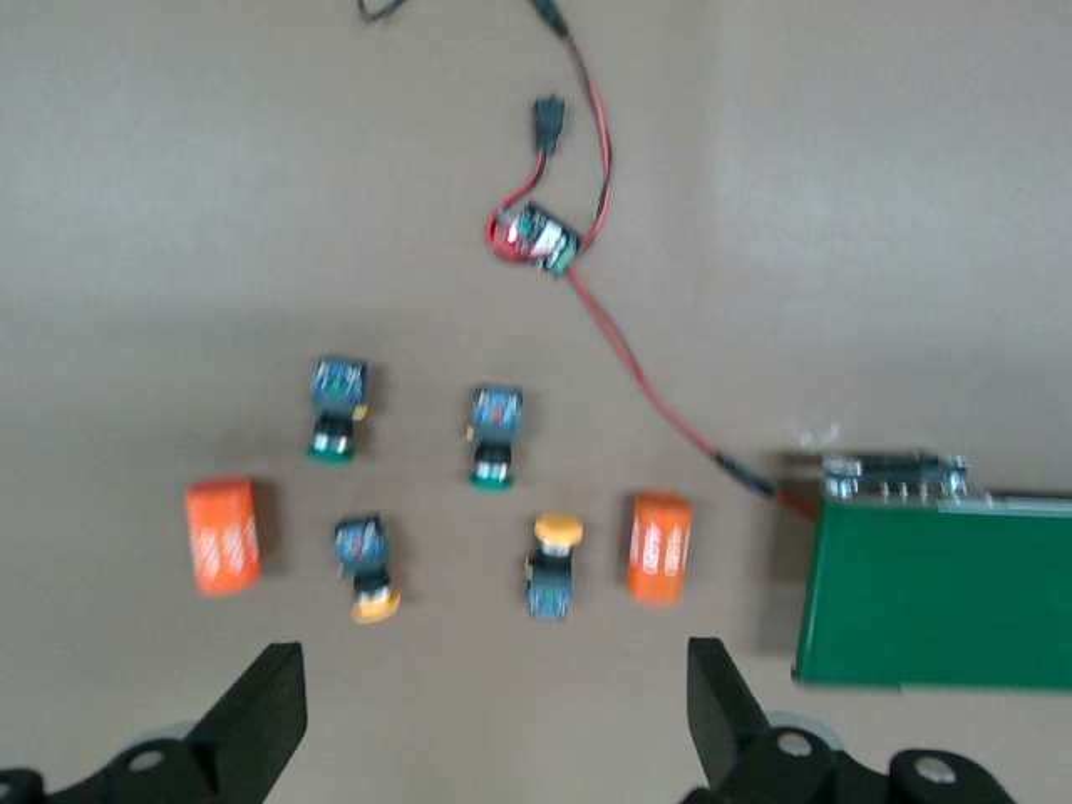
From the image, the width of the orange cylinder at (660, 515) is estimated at four centimetres.
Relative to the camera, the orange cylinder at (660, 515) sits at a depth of forty-nine centimetres.
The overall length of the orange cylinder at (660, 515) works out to nine centimetres.
